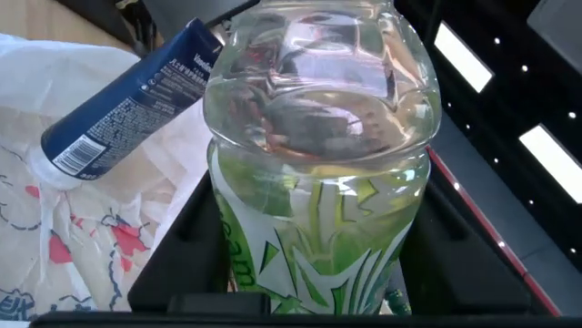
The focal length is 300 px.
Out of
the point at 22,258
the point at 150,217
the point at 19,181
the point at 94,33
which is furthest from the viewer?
the point at 94,33

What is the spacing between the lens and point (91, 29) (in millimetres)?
510

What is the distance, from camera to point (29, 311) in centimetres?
19.5

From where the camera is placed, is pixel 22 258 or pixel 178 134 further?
pixel 178 134

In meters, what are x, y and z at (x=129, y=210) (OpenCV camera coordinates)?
(-0.177, 0.053, 0.328)

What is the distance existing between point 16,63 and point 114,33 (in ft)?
1.333

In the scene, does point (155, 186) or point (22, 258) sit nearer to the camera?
point (22, 258)

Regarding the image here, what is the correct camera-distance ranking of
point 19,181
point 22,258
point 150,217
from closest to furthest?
point 22,258, point 19,181, point 150,217

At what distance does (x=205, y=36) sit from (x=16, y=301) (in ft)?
0.728

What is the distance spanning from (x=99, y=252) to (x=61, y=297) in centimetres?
5.4

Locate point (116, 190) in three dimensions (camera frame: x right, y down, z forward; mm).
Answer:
(-188, 30, 323)

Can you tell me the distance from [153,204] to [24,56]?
0.613 ft

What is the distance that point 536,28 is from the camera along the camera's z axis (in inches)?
108.13

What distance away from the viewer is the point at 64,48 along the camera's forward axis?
0.796 feet

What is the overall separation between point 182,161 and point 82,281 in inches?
6.09

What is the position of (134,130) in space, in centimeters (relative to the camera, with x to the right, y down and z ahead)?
(-13.3, -2.8, 25.4)

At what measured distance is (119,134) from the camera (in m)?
0.247

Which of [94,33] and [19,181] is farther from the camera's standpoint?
[94,33]

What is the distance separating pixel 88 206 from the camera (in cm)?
28.6

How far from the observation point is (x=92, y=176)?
26.7 cm

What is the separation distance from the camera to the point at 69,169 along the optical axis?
0.817ft

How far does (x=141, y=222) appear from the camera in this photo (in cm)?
33.0

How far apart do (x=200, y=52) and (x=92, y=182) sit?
0.179 meters
